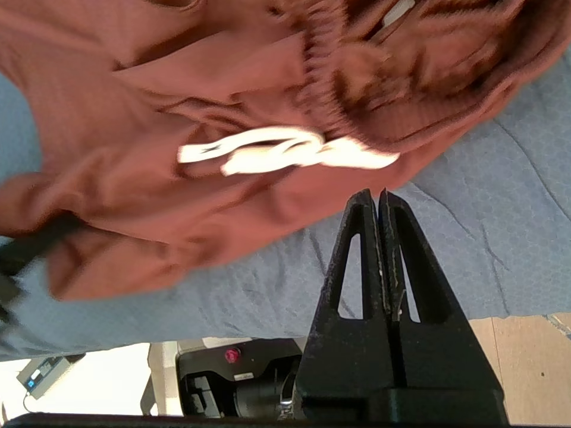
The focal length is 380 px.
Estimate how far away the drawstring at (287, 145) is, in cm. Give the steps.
Real size ≈ 2.7 cm
Opposite edges: (287, 126), (289, 166)
Size in pixels = √((289 − 287)² + (166 − 126)²) = 40 px
Depth = focal length × real size / size in pixels = 380 × 2.7 / 40 = 25.6 cm
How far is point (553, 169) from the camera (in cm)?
26.3
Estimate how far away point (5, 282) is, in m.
0.282
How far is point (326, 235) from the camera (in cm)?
30.9
